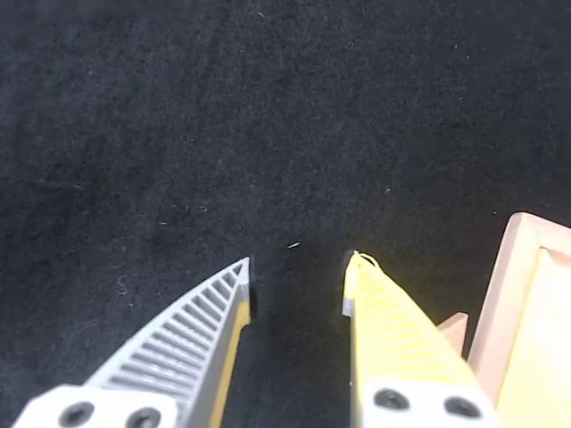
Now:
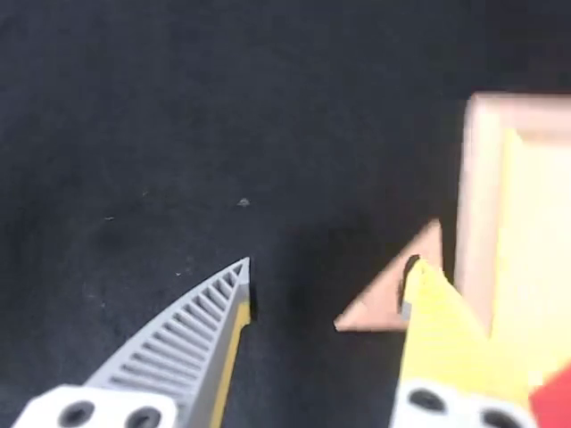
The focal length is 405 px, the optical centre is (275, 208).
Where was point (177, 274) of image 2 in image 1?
hidden
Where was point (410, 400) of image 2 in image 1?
on the gripper
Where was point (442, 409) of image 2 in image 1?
on the gripper
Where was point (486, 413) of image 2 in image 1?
on the gripper
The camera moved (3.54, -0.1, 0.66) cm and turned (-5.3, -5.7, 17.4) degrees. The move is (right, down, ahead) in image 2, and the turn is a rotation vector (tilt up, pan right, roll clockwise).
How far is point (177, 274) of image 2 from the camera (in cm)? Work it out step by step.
Match in image 1: hidden, so can't triangulate
Estimated depth ≈ 14.6 cm
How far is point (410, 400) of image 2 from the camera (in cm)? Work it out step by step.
Match in image 1: it moves with the camera, so can't triangulate
Estimated depth ≈ 7.5 cm
